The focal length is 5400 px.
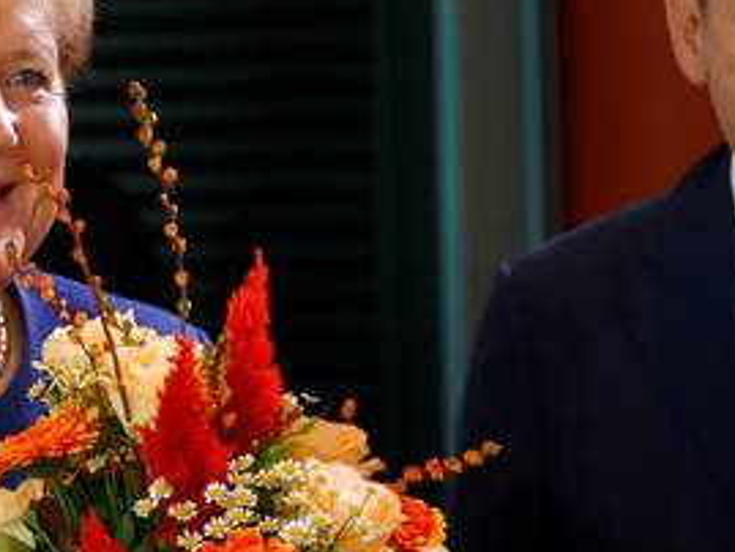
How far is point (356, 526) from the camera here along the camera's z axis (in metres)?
3.56

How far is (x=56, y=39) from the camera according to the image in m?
4.35

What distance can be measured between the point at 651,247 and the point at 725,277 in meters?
0.15

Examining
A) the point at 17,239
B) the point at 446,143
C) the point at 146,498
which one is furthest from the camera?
the point at 446,143

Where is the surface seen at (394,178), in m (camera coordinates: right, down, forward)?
(0.04, -0.14, 7.97)

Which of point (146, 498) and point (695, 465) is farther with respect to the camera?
point (695, 465)

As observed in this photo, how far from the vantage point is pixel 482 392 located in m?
5.01

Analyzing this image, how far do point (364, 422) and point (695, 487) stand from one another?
10.9ft

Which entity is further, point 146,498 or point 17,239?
point 17,239

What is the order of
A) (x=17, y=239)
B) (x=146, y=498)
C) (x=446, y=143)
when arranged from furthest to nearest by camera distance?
(x=446, y=143), (x=17, y=239), (x=146, y=498)

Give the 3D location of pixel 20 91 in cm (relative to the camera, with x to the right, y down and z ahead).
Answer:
(-27, -15, 427)

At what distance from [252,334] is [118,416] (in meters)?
0.14

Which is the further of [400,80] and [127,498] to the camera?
[400,80]

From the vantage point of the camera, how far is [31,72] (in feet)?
14.1

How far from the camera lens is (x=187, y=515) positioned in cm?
351

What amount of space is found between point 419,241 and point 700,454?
3185 millimetres

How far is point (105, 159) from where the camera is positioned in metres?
8.27

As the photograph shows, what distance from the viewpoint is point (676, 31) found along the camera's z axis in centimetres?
504

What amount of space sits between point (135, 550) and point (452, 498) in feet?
5.18

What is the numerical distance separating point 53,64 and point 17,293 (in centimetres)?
39

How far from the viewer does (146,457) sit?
11.7ft

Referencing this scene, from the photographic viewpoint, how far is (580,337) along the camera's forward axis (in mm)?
4979

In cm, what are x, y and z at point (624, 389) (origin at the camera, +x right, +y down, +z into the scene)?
(23, 10, 491)
